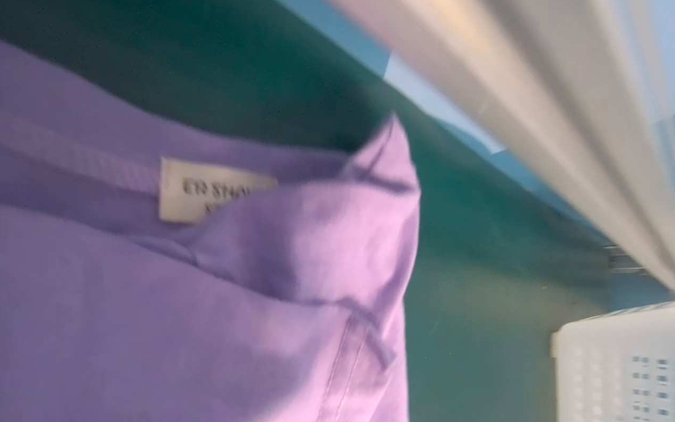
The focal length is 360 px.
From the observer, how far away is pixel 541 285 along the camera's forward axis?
30.0cm

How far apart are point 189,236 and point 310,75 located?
3.07 inches

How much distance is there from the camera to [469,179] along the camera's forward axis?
22.8 cm

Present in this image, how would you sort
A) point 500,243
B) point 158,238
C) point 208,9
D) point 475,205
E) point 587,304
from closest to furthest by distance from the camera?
1. point 158,238
2. point 208,9
3. point 475,205
4. point 500,243
5. point 587,304

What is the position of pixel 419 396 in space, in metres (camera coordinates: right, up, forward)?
(0.040, -0.087, 0.171)

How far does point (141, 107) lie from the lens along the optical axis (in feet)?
0.324

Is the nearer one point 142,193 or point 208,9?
point 142,193

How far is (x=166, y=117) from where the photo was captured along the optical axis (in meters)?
0.103

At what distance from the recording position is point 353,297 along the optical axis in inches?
5.14

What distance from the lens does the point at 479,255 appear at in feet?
0.752

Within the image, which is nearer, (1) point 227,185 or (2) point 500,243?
(1) point 227,185

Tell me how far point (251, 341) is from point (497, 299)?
193 mm

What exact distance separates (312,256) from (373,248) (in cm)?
2.9

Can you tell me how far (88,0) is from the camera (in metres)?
0.094

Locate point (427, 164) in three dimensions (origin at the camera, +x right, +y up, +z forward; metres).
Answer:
(0.047, 0.021, 0.197)

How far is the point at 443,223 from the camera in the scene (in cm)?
20.2

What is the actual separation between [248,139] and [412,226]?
2.91 inches
